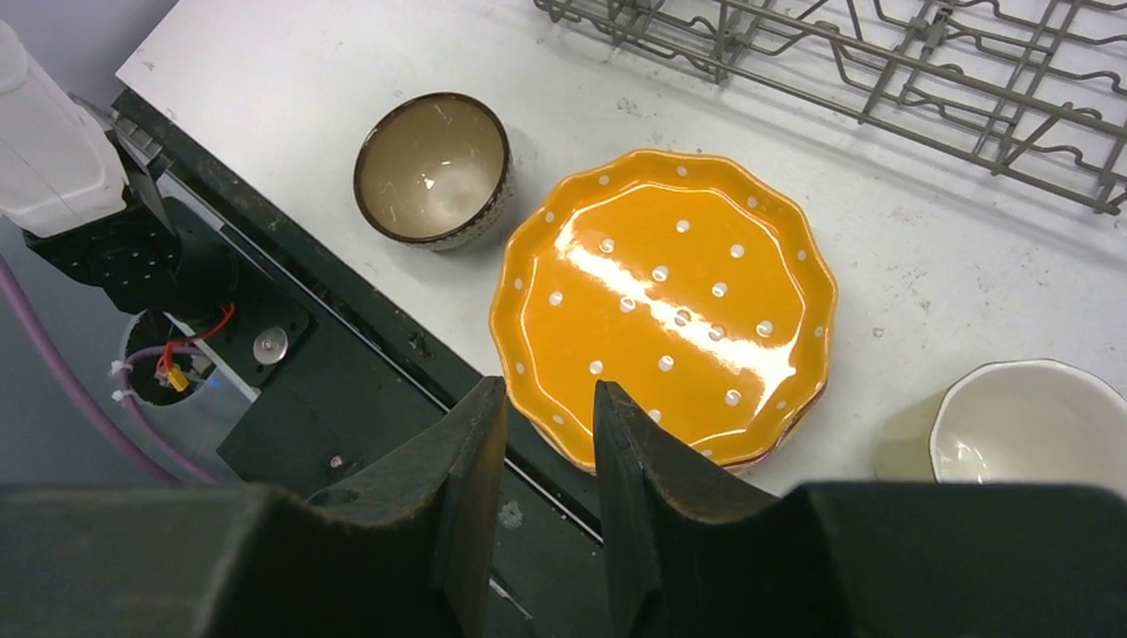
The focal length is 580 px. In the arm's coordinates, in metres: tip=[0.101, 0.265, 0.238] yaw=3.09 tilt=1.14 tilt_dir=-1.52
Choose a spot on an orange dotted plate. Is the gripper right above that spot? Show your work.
Orange dotted plate: pixel (667, 289)
Where the gripper would land: (633, 437)
Offset right in the image ≈ 0.028 m
Offset up in the image ≈ 0.085 m
Image right, in the arm's axes = (cos(yaw), sin(yaw)) = (cos(3.09), sin(3.09)) = (-0.999, 0.052)
Image up, in the arm's axes = (-sin(yaw), cos(yaw)) = (-0.052, -0.999)
Move = offset right * image right + offset up * image up = 0.028 * (-0.999, 0.052) + 0.085 * (-0.052, -0.999) = (-0.032, -0.083) m
Goal = tip + move = (0.101, 0.265) + (-0.032, -0.083) = (0.069, 0.182) m
Distance to move = sqrt((-0.032)^2 + (-0.083)^2) = 0.089 m
Lined up (within 0.02 m)? 0.089 >= 0.02, so no
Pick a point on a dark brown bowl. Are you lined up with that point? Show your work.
Dark brown bowl: pixel (432, 162)
Where the gripper would land: (633, 437)
Offset right in the image ≈ -0.143 m
Offset up in the image ≈ 0.205 m
Image right, in the arm's axes = (cos(yaw), sin(yaw)) = (cos(3.09), sin(3.09)) = (-0.999, 0.052)
Image up, in the arm's axes = (-sin(yaw), cos(yaw)) = (-0.052, -0.999)
Move = offset right * image right + offset up * image up = -0.143 * (-0.999, 0.052) + 0.205 * (-0.052, -0.999) = (0.132, -0.212) m
Goal = tip + move = (0.101, 0.265) + (0.132, -0.212) = (0.233, 0.053) m
Distance to move = sqrt(0.132^2 + (-0.212)^2) = 0.250 m
Lined up (within 0.02 m)? 0.250 >= 0.02, so no
